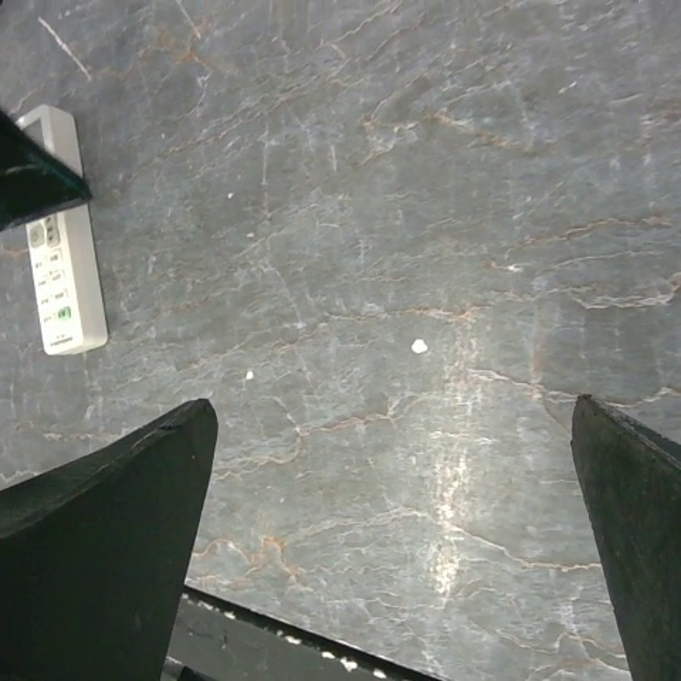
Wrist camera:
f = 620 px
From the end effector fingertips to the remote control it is 28cm.
